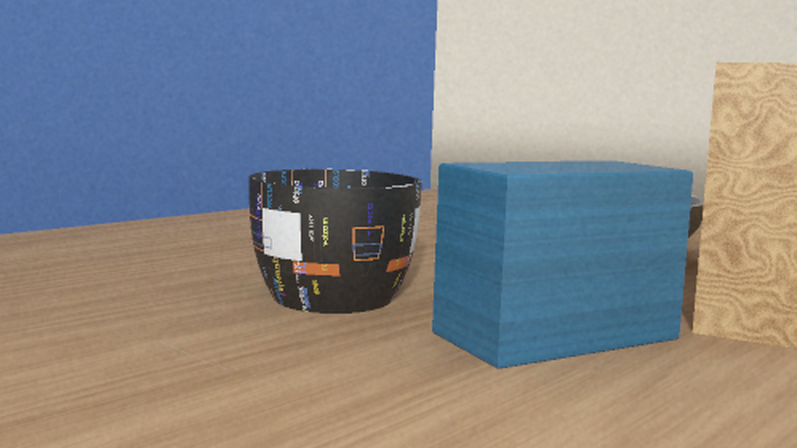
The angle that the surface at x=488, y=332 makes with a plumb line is 0 degrees.
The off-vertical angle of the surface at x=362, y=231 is 4 degrees.
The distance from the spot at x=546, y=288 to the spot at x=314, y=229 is 11 cm.
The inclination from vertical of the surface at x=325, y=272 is 15 degrees.
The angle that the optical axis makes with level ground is 10 degrees.
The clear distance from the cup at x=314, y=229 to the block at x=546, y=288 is 3 cm.
